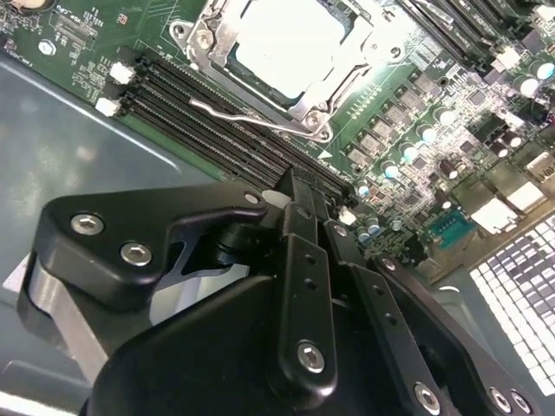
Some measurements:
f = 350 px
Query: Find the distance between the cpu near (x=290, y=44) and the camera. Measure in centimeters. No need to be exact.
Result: That's 17 centimeters.
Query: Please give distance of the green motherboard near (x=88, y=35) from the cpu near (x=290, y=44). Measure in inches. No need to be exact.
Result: Looks like 4 inches.
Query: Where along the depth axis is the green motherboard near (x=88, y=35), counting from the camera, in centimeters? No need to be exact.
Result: I'd say 17 centimeters.
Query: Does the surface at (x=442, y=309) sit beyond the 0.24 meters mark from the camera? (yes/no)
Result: No
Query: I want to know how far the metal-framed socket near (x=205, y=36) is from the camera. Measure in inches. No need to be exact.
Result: It's about 7 inches away.
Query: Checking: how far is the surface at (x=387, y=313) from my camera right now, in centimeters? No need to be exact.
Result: Close to 9 centimeters.
